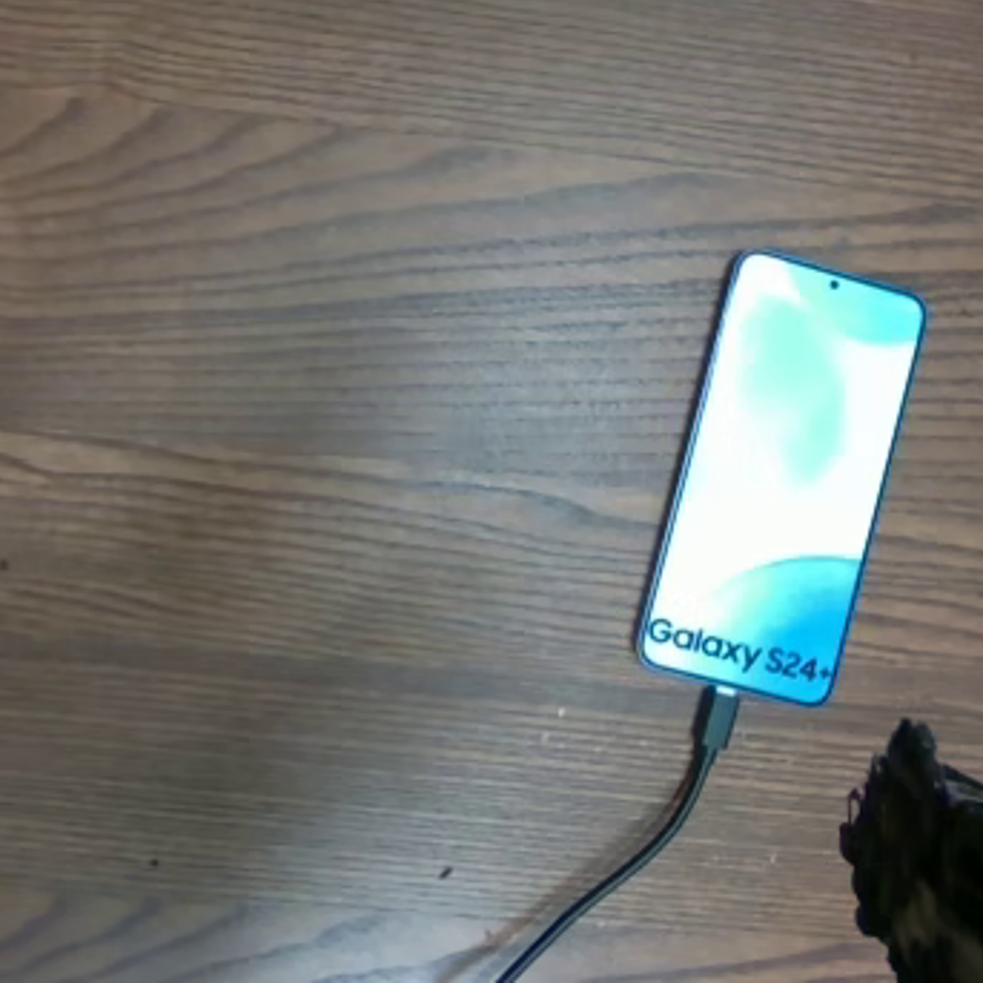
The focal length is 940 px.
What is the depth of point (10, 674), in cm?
32.8
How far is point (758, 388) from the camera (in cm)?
33.9
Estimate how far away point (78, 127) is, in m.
0.33
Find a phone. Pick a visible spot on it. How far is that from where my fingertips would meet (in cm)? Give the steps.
Where the fingertips would meet: at (426, 798), depth ≈ 9.5 cm
Phone: at (818, 336), depth ≈ 34.0 cm
Ahead = object depth - fingertip depth = 34.0 - 9.5 = 24.5 cm
Right of the fingertips ≈ 14.1 cm
Down from the fingertips ≈ -8.2 cm
Total distance = √(ahead² + right² + down²) = √(24.5² + 14.1² + (-8.2)²) = 29.4 cm
